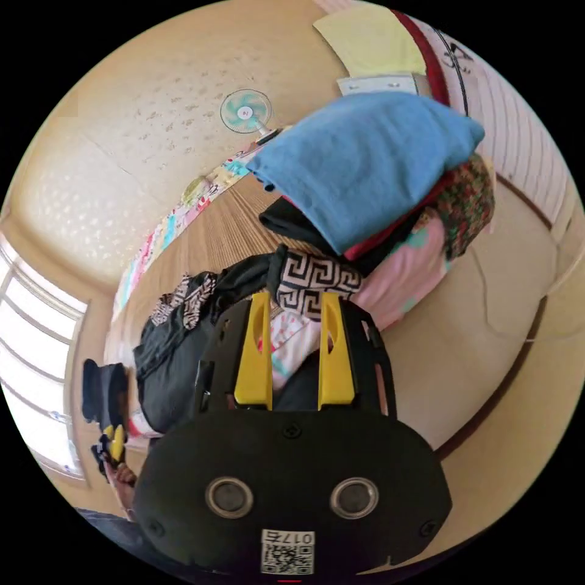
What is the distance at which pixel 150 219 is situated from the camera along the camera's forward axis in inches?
63.49

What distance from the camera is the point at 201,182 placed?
4.460 feet

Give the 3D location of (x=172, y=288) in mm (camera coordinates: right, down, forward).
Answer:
(-597, -57, 762)

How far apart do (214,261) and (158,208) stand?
186.4 cm

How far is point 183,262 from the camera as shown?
82.5cm

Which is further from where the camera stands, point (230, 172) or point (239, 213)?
point (230, 172)

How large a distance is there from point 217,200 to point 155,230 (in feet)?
4.715

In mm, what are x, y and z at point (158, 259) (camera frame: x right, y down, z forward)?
(-1020, -312, 1092)

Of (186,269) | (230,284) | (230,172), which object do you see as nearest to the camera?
(230,284)

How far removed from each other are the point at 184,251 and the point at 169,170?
4.797 feet

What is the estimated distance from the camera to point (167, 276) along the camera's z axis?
2.800 feet

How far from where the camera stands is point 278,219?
45.1cm

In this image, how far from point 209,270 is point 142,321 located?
1.979ft

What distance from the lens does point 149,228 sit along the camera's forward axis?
5.566 feet

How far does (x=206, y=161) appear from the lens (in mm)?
1436

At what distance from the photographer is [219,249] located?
70.6 centimetres

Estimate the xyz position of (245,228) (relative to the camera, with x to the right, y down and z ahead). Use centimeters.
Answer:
(-18.2, -30.3, 68.1)

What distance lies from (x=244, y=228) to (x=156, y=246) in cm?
126.7

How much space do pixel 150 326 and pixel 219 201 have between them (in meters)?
0.886

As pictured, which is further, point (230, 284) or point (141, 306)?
point (141, 306)

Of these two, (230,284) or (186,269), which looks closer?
(230,284)

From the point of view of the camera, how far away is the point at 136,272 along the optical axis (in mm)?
1400

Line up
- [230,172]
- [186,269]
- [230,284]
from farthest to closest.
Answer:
[230,172] > [186,269] > [230,284]
